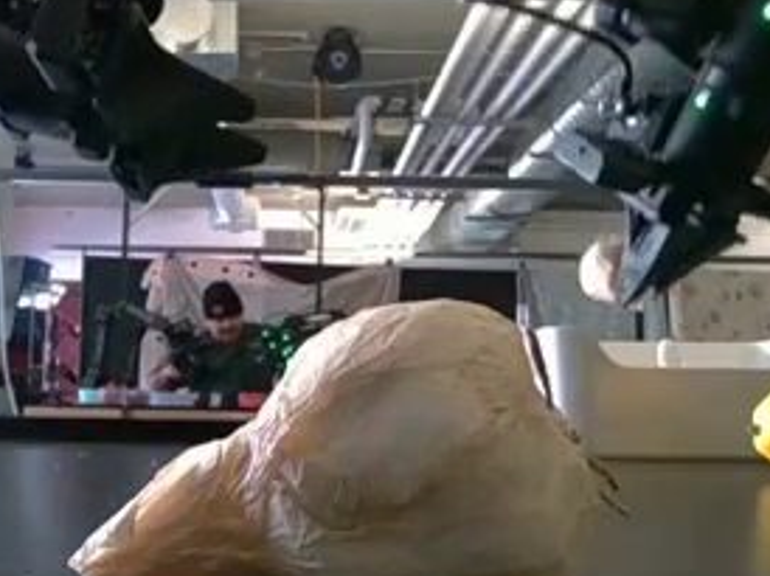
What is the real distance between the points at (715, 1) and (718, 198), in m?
0.117
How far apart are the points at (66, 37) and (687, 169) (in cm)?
37.2
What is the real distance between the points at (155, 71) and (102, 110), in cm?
3.9
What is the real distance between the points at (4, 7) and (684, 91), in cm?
41.3
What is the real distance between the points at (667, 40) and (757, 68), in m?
0.064
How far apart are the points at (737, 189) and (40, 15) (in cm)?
41.3
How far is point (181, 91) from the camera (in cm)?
46.7
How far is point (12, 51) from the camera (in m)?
0.493
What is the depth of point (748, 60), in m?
0.525
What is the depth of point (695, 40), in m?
0.579
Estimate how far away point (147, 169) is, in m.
0.536
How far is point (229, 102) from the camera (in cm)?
47.1
